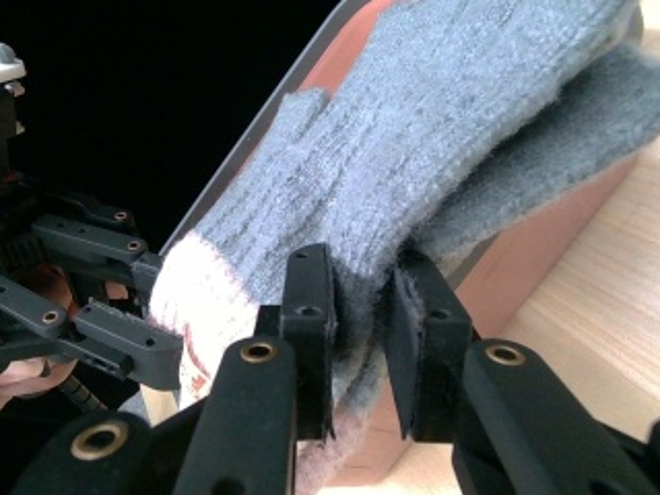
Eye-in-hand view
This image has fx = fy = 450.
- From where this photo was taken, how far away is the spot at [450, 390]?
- The camera is 3.0in from the spot at [450, 390].
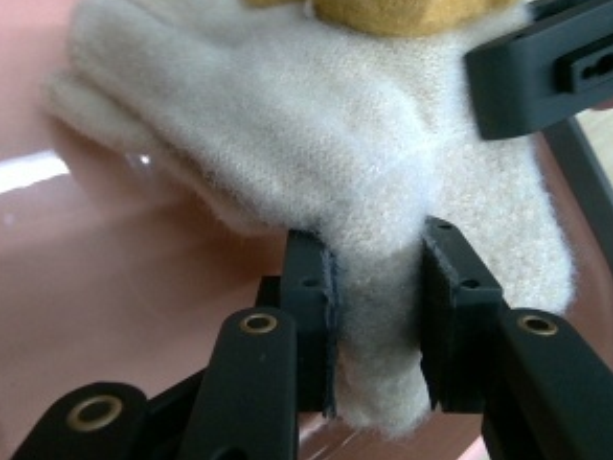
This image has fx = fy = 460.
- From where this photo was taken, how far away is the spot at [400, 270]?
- The camera is 3.5in from the spot at [400, 270].
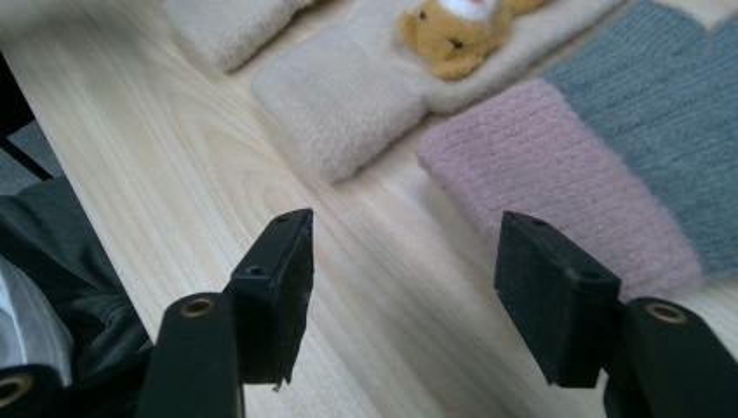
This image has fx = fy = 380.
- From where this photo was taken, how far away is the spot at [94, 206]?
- The camera is 7.2in from the spot at [94, 206].
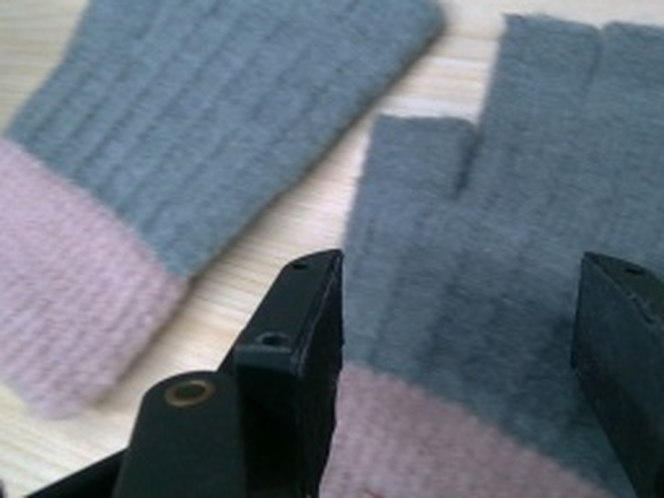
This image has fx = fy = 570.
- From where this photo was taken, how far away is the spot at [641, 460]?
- The camera is 2.8in from the spot at [641, 460].
